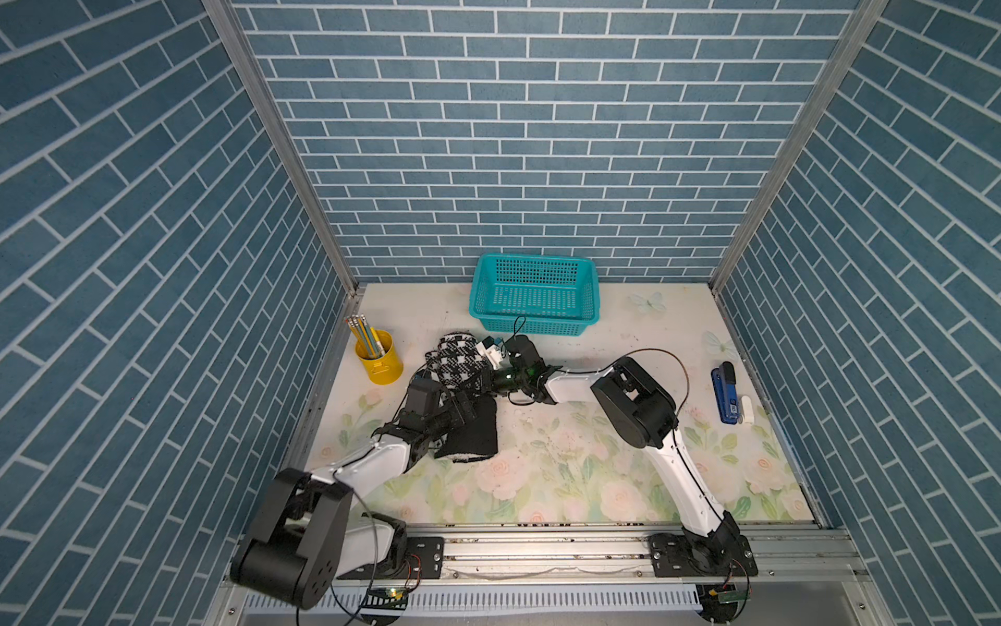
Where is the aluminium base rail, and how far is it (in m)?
(473, 554), 0.765 m
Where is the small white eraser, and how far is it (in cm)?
(746, 402), 93.7 cm
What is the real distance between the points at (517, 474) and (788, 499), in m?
0.589
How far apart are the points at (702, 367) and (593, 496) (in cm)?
47.2
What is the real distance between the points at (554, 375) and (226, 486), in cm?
66.4
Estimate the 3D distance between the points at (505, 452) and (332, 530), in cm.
50.0
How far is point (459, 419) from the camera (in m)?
0.812
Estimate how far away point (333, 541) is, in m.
0.436
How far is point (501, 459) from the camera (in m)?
0.881
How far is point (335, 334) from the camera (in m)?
1.167
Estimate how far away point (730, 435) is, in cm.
92.4
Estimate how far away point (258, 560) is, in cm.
41.6
